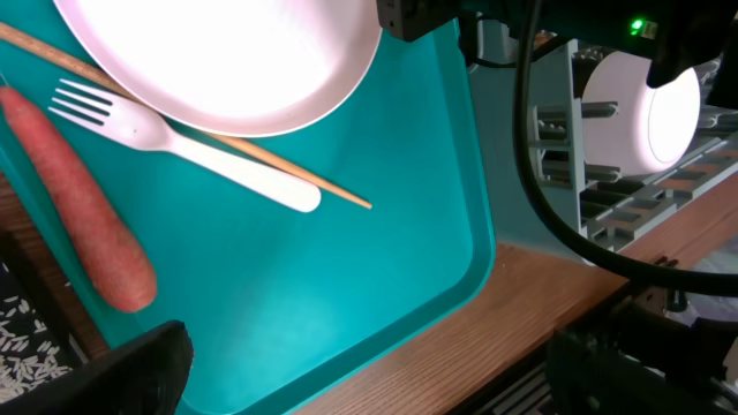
**Question:** Compared with the jaws, is the carrot near [117, 264] on the left or the right?
**Answer:** Left

**Question:** By how much, and which way, is the chopstick near [75, 63] off to the side of the gripper? Roughly is fine.
**Answer:** Left 16 cm

**Question:** Need the left-right offset of the teal tray near [301, 292] wrt the fingertips. Roughly is fine.
**Answer:** Left 5 cm

